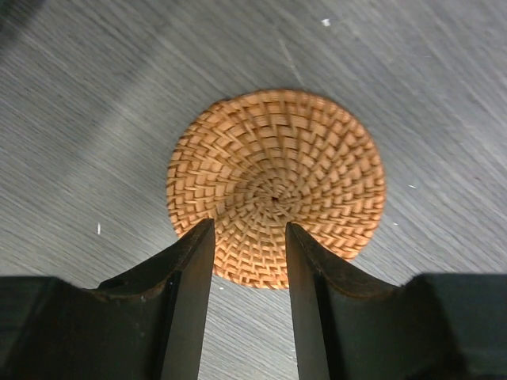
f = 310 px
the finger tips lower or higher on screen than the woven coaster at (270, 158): Lower.
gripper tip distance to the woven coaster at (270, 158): 3.4 cm.
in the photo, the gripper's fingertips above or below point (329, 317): Above.
